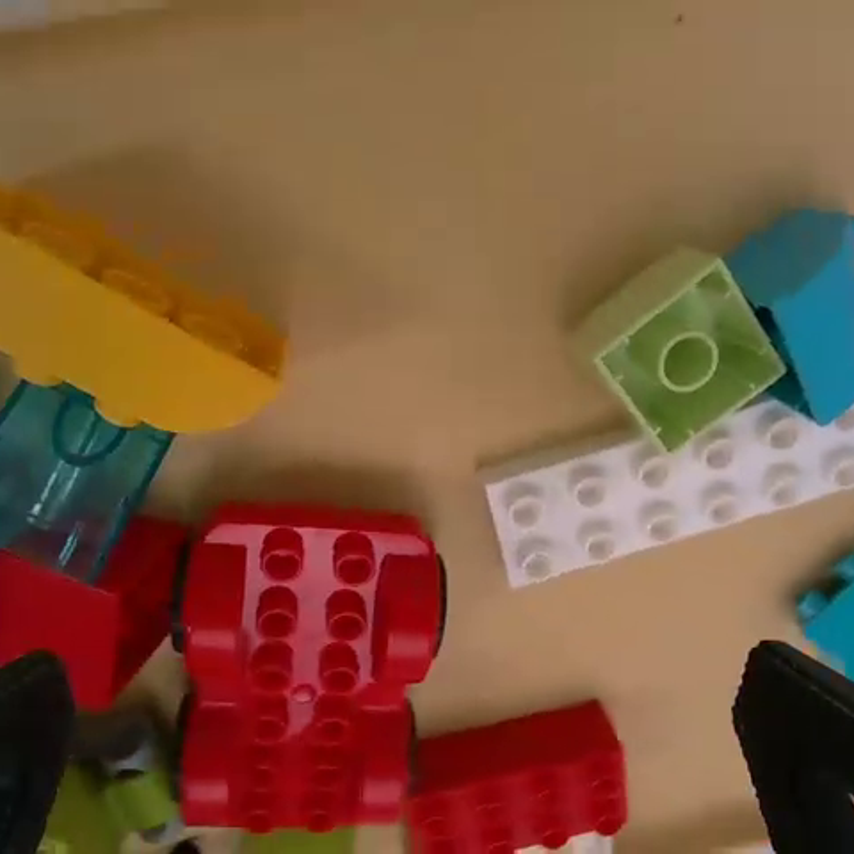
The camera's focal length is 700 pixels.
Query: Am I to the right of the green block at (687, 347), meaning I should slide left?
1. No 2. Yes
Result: 1. No
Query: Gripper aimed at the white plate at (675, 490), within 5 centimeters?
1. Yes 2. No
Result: 2. No
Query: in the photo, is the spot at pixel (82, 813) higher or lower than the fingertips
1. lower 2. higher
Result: 1. lower
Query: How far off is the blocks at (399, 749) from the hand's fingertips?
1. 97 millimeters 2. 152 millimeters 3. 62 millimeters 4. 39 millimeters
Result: 1. 97 millimeters
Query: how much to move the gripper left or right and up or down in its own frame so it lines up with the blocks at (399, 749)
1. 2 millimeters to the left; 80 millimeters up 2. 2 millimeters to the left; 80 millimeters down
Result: 2. 2 millimeters to the left; 80 millimeters down
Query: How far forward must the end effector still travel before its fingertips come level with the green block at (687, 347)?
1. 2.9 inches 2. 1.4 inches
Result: 1. 2.9 inches
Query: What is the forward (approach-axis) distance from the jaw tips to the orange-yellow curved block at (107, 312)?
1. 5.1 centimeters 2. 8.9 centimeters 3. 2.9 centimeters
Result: 1. 5.1 centimeters
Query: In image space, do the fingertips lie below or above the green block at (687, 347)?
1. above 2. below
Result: 2. below
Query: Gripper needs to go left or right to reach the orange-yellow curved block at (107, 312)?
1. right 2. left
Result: 2. left
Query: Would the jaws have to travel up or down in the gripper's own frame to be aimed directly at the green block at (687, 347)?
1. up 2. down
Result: 1. up
